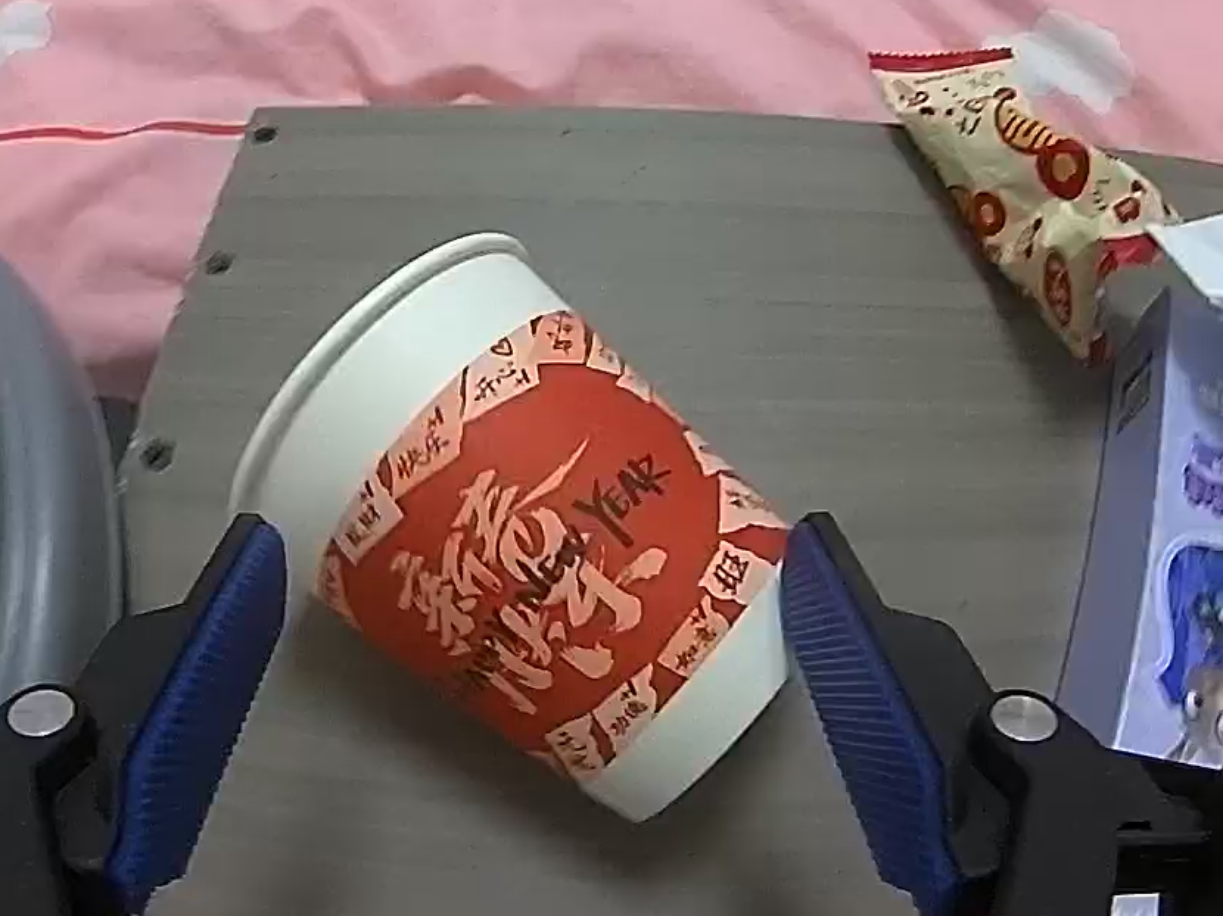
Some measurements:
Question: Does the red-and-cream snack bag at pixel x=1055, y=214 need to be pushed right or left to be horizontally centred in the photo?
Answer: left

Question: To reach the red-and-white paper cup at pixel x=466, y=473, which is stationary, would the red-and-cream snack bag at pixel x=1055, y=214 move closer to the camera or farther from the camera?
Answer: closer

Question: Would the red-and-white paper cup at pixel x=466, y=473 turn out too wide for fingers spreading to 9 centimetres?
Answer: no

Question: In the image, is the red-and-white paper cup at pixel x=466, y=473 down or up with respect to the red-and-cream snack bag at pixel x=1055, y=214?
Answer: down

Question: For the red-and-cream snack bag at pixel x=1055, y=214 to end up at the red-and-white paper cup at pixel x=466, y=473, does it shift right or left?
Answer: left

